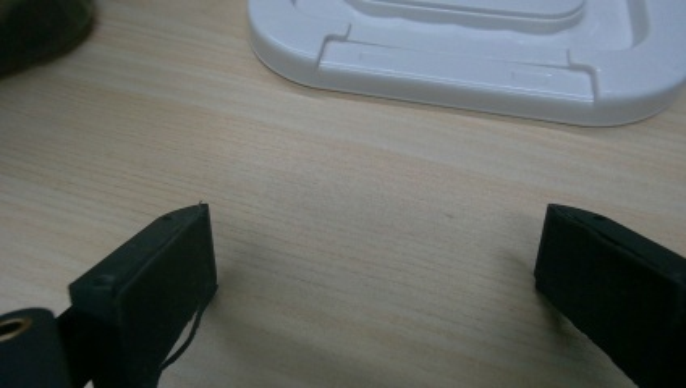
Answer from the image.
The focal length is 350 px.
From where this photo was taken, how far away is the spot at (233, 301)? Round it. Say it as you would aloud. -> ten centimetres
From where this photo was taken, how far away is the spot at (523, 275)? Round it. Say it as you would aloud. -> ten centimetres
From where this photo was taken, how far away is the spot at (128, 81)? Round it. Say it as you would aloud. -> fourteen centimetres
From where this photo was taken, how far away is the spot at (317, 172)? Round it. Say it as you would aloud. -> twelve centimetres
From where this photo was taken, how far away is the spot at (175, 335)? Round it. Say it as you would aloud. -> seven centimetres
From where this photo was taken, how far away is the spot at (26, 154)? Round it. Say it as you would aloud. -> twelve centimetres
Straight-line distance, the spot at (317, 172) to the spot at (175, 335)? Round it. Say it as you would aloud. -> seven centimetres
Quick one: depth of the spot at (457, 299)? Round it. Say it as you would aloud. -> ten centimetres
